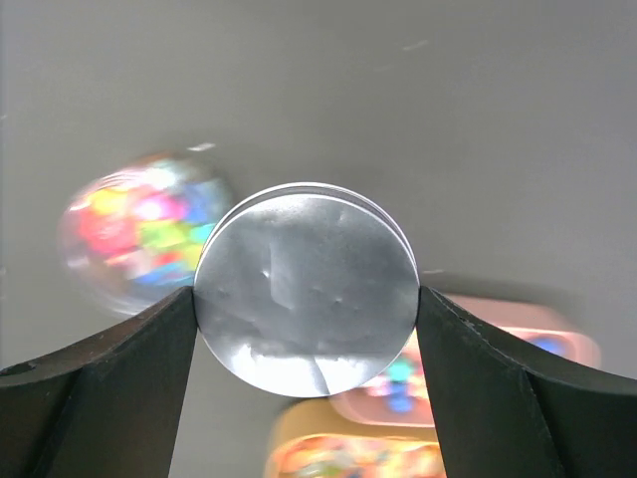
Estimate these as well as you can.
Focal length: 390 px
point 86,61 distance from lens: 218 mm
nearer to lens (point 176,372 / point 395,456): point 176,372
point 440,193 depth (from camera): 270 mm
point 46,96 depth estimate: 224 mm
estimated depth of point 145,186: 215 mm
